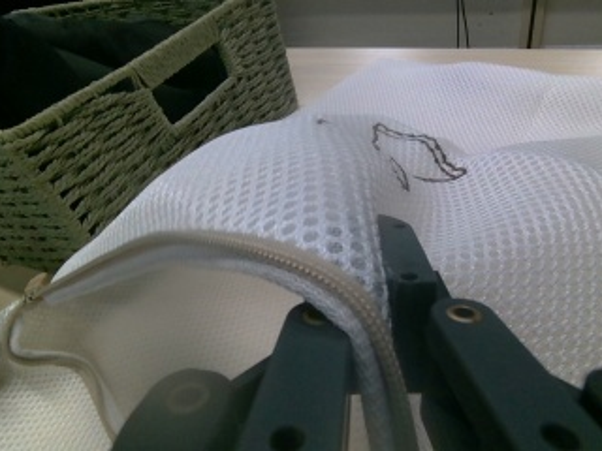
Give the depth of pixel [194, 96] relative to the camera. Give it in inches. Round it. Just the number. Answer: 13
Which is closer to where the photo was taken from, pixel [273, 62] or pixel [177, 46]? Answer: pixel [177, 46]
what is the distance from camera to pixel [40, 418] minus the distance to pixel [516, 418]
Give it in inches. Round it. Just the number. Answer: 5
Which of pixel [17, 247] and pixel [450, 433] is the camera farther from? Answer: pixel [17, 247]
